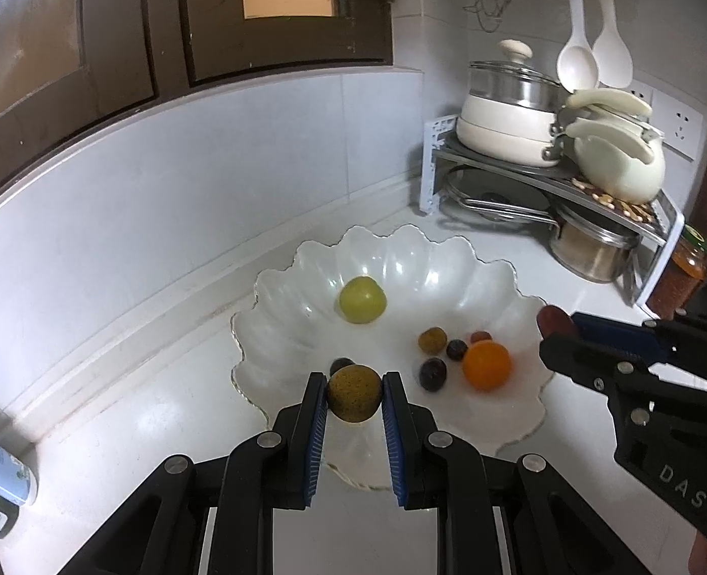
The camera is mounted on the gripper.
- Check: the spot at (465,212) nearer than 20 cm to camera?
- No
- Which is the far one, the spot at (518,103) or the spot at (168,416)?
- The spot at (518,103)
- How far from the spot at (168,416) is the spot at (429,228)?
- 45.0 cm
- How far into the scene is the spot at (185,493), counting from the camera?
- 5.3 cm
- Which one is more distant from the lens: the spot at (429,228) or the spot at (578,281)?
- The spot at (429,228)
- Distance of the spot at (185,153) from the lens?
- 25.9 cm
- Work out how far the spot at (518,103) is from the spot at (578,281).
- 27.3 cm
